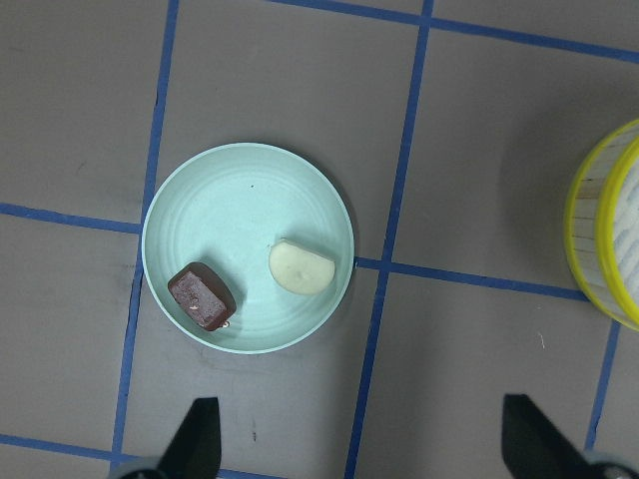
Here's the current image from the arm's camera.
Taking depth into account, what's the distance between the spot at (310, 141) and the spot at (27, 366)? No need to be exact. 37 cm
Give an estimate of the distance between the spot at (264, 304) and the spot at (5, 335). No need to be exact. 27 cm
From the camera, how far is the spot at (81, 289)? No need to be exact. 47 cm
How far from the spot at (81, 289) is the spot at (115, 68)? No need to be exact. 22 cm
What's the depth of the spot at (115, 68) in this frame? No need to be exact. 45 cm
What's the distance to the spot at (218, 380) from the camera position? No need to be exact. 47 cm
